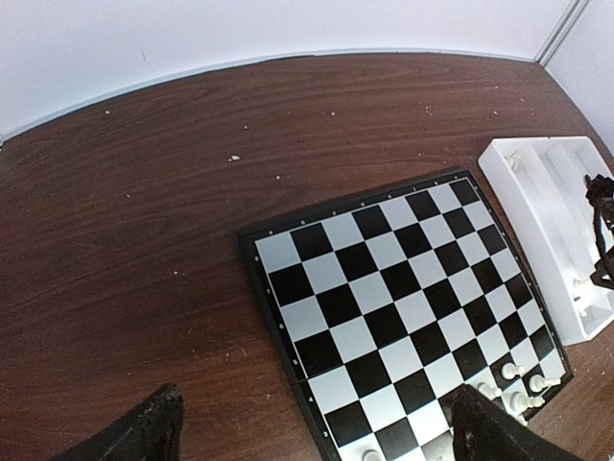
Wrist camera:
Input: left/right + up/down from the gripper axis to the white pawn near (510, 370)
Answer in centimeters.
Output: right by 18.8 centimeters, then down by 13.6 centimeters
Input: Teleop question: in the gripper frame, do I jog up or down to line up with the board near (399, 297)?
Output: down
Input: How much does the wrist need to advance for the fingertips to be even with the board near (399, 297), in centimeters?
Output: 17.2 centimeters
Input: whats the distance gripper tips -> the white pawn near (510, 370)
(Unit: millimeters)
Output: 262 millimeters
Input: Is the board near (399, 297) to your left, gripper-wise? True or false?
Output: false
